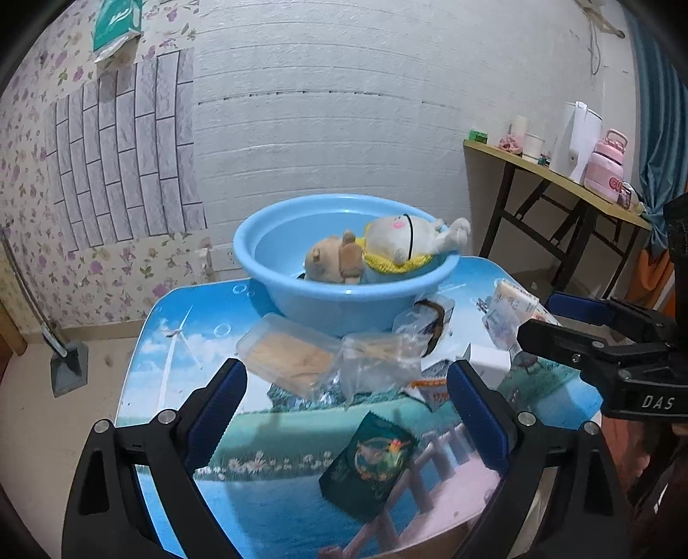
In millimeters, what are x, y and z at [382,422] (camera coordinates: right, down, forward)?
(30, 113, 199)

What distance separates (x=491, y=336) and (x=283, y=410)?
256 mm

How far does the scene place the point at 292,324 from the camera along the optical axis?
254mm

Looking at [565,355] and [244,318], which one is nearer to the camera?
[565,355]

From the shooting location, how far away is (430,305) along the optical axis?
24.7 cm

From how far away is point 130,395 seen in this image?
0.192 metres

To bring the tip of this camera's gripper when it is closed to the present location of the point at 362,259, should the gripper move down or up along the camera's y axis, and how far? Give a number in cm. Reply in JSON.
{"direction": "up", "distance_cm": 5.7}

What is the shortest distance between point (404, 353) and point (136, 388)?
277mm

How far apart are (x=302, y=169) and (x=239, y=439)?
73.4 cm

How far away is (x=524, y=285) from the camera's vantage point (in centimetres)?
134.0

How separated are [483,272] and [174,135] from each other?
0.851 metres

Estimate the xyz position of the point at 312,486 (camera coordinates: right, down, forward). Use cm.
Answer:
(-2.5, 14.9, 15.6)

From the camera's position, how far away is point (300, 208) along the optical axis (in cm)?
37.2

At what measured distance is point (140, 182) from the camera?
1.922 feet

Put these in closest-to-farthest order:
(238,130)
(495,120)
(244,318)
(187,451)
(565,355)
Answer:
1. (187,451)
2. (565,355)
3. (244,318)
4. (238,130)
5. (495,120)

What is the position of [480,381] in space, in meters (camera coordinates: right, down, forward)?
(0.051, 0.035, 0.086)

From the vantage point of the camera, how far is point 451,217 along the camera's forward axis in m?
0.973

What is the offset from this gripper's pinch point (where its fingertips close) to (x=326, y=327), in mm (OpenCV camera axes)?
(-18, 4, 125)

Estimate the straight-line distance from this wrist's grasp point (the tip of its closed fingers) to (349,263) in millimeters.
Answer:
90

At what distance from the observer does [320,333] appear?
0.817 feet

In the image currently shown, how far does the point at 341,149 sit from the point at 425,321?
0.671 m

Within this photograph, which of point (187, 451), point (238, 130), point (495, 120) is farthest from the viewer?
point (495, 120)

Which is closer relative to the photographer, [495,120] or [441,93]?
[441,93]

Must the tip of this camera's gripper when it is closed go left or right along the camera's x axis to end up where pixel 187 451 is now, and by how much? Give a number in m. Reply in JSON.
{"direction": "left", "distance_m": 0.046}

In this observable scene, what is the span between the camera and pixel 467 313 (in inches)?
12.87

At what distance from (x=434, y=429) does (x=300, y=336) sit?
0.492ft
